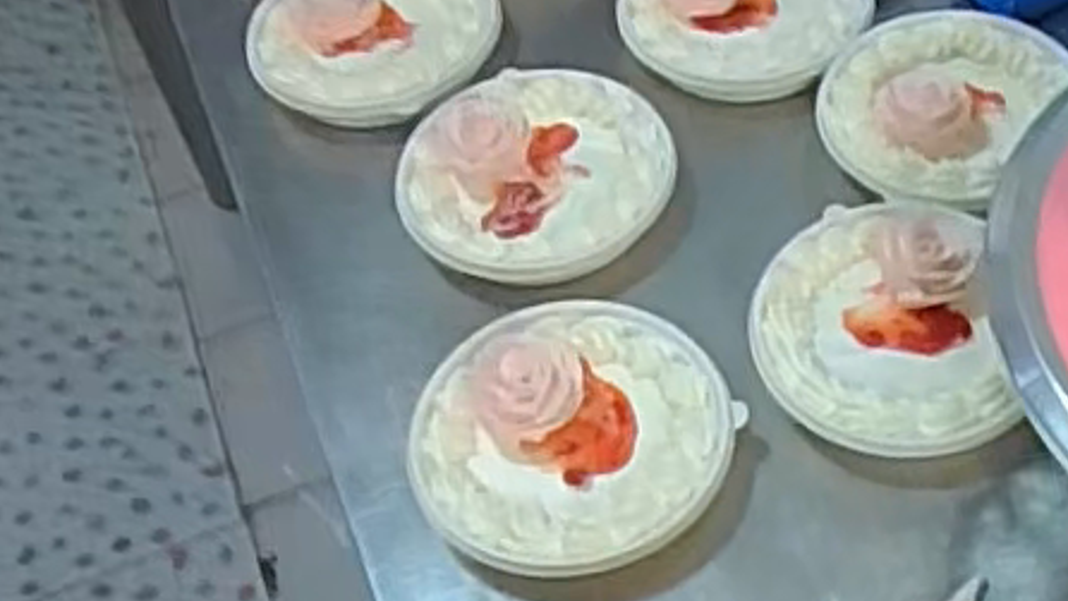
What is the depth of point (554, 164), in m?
0.699
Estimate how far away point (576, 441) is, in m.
0.599
